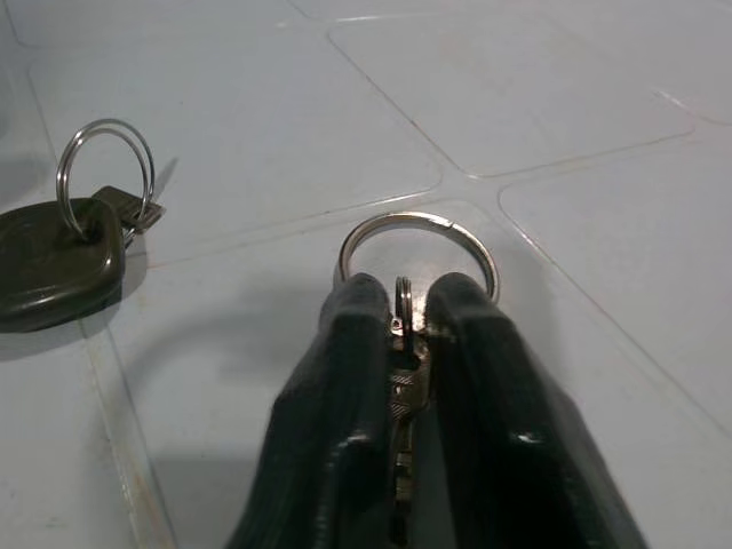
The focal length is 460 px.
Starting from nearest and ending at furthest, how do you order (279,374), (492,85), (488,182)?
(279,374)
(488,182)
(492,85)

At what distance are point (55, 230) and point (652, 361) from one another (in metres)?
0.140

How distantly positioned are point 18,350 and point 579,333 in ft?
0.407

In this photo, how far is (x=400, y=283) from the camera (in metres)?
0.123

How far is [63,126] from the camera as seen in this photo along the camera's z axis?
0.463 feet

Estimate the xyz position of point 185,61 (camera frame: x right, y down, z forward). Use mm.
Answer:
(-65, -76, 171)

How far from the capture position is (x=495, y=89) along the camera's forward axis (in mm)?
178

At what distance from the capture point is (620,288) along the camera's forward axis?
121 millimetres

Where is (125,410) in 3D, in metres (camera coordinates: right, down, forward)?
(-0.046, 0.028, 0.091)

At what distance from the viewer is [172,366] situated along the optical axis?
0.097m

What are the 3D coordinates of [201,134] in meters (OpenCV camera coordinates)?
(-0.050, -0.042, 0.145)

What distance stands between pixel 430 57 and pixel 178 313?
0.477 ft

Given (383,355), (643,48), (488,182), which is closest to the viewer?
(383,355)

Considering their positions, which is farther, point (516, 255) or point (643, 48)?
point (643, 48)

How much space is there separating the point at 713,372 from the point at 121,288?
13.9 centimetres

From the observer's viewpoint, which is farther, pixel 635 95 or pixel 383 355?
pixel 635 95

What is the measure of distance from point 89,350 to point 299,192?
6.6 cm

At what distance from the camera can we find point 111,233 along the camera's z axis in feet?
0.356

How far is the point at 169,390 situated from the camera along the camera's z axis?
0.094 metres

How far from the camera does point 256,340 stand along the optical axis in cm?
10.2

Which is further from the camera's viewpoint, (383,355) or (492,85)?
(492,85)

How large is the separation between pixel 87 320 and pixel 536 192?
126mm

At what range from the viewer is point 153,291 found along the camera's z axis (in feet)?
0.355
